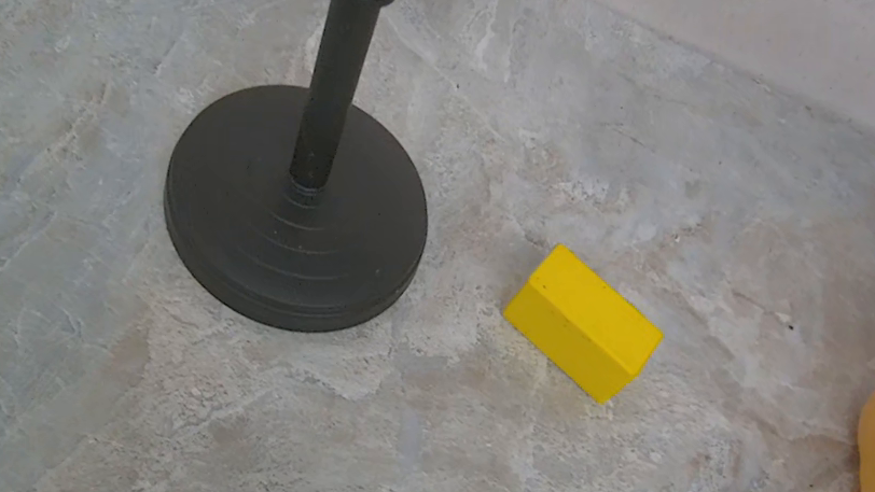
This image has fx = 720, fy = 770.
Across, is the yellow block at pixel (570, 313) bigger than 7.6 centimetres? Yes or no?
No.
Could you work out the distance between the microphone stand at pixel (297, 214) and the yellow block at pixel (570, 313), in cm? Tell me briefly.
11.5 centimetres
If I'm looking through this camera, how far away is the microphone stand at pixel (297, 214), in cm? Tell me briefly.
Maybe 28.6 centimetres.
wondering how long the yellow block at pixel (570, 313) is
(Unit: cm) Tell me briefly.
Best guess, 5.5 centimetres.
